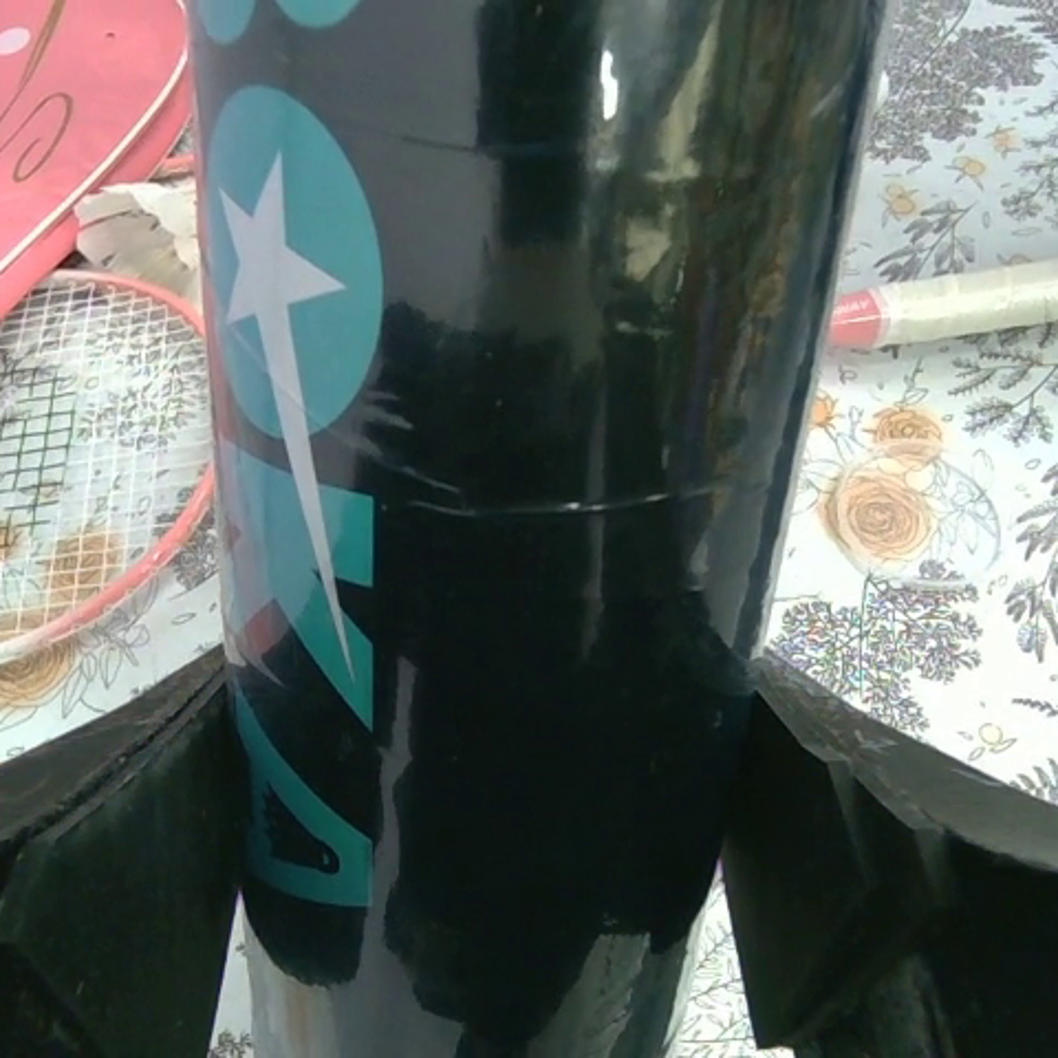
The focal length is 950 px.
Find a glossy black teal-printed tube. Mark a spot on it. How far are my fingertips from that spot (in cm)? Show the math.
Where the fingertips would meet: at (497, 659), depth ≈ 14.9 cm
Glossy black teal-printed tube: at (530, 181), depth ≈ 7.3 cm
Forward = object depth − fingertip depth = 7.3 − 14.9 = -7.6 cm
Right of the fingertips ≈ 0.4 cm
Down from the fingertips ≈ -4.6 cm
Total distance = √(forward² + right² + down²) = √((-7.6)² + 0.4² + (-4.6)²) = 8.9 cm
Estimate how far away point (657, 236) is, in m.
0.076
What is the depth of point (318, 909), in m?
0.107
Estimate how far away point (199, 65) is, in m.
0.084
